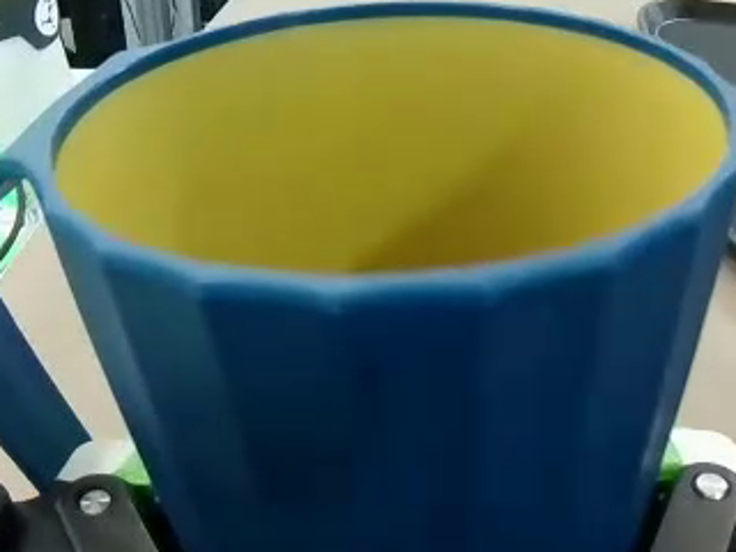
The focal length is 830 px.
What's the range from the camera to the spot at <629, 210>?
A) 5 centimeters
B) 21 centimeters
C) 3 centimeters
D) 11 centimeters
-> D) 11 centimeters
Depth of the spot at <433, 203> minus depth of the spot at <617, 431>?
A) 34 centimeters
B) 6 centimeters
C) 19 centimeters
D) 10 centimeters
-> B) 6 centimeters
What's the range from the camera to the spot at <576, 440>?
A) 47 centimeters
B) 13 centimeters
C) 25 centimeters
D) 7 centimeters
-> D) 7 centimeters
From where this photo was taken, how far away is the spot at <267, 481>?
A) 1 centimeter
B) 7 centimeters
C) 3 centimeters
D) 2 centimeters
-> B) 7 centimeters
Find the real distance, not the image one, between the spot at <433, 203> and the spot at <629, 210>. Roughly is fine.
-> 4 centimeters
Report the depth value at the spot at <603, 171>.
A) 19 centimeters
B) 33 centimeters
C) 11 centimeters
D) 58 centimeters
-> C) 11 centimeters
